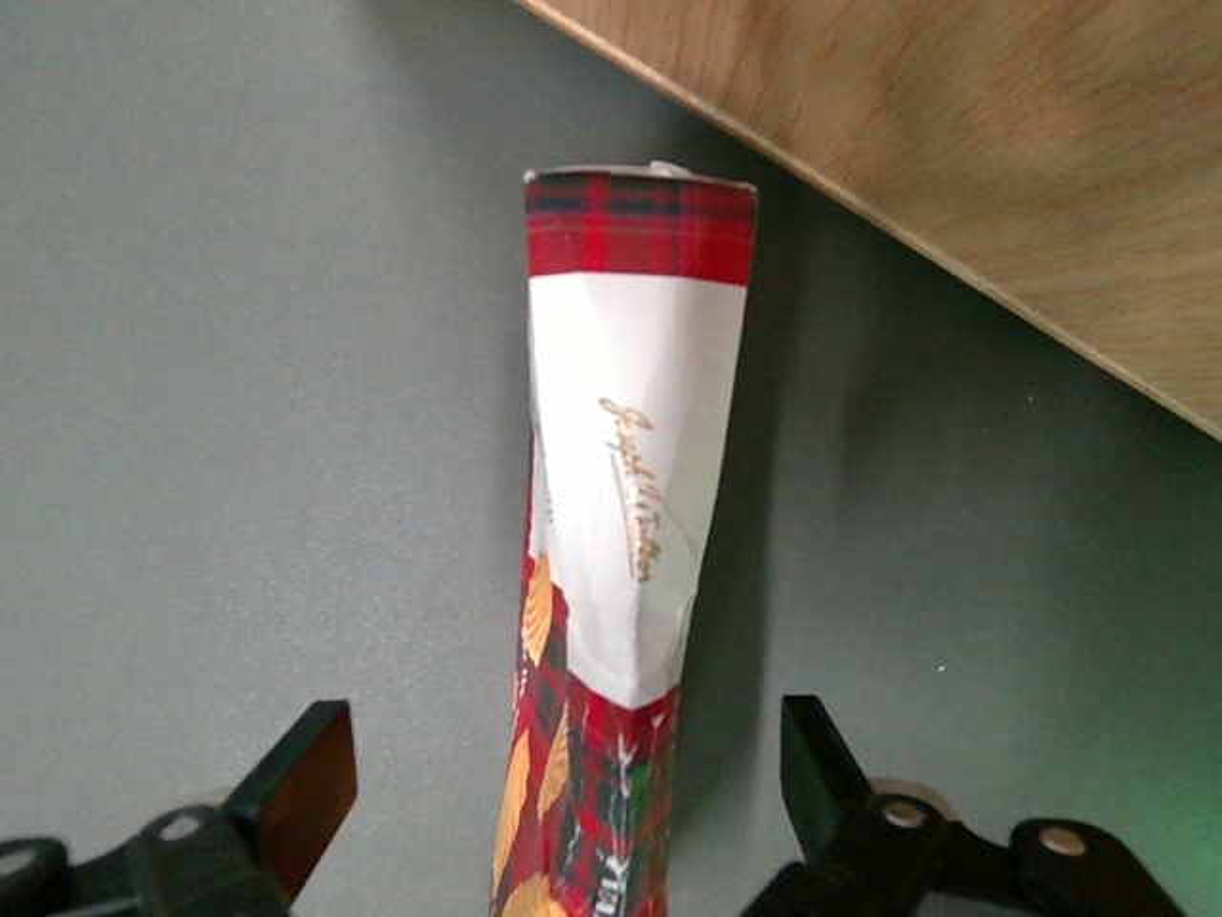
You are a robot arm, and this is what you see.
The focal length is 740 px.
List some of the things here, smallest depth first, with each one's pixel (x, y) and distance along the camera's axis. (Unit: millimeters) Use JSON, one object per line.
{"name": "red plaid shortbread package", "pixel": [638, 277], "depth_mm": 124}
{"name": "wooden board", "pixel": [1062, 161], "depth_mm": 137}

